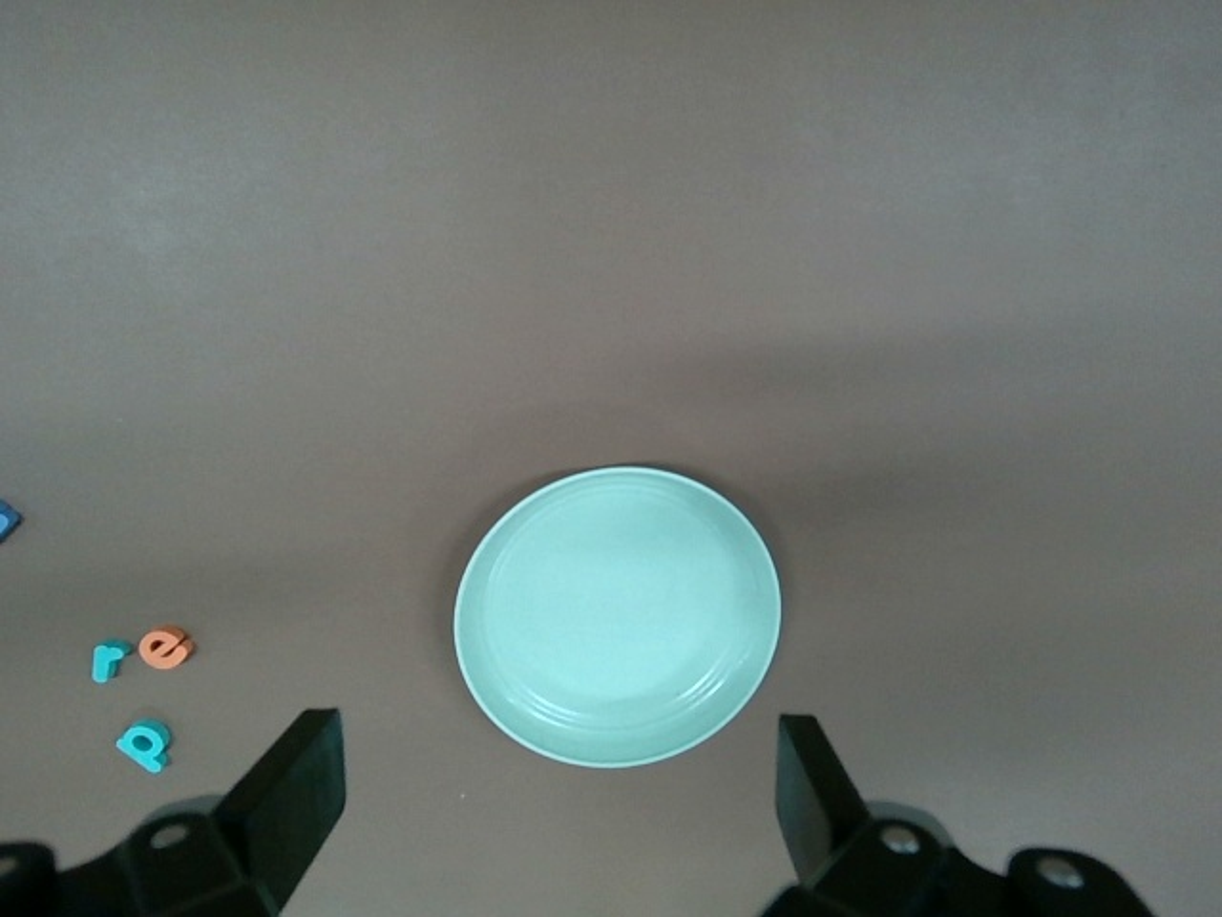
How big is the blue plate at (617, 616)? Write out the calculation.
Actual size ≈ 19.9 cm
Edge pixels: (505, 730), (730, 504)
Size in pixels = √((730 - 505)² + (730 - 504)²) = 319 px
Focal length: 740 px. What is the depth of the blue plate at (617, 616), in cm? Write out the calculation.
Distance from the camera = focal length × actual size / size in pixels = 740 × 19.9 / 319 = 46.2 cm
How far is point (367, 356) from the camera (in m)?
0.41
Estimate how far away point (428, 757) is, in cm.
48.5
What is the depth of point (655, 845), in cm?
51.9
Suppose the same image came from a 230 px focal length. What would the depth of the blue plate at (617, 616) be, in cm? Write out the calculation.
Distance from the camera = focal length × actual size / size in pixels = 230 × 19.9 / 319 = 14.3 cm
